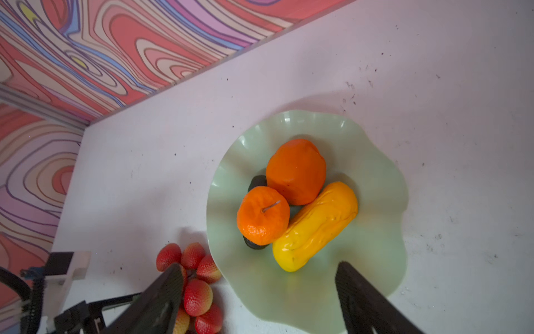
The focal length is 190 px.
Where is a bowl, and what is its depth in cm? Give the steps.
Location: (295, 299)
Edges: (228, 282), (387, 157)
Span in pixels = √((387 − 228)² + (282 − 157)²) = 202 px
Real span ≈ 21.1 cm
Depth = focal length × real span / span in pixels = 190 × 21.1 / 202 = 19.8 cm
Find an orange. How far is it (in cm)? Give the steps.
Location: (297, 165)
Edges: (275, 152), (320, 189)
Span in pixels = √((320 − 275)² + (189 − 152)²) = 58 px
Real span ≈ 6.7 cm
Depth = focal length × real span / span in pixels = 190 × 6.7 / 58 = 21.9 cm
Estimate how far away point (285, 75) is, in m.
0.343
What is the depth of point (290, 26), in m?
0.390
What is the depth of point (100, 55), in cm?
45.5
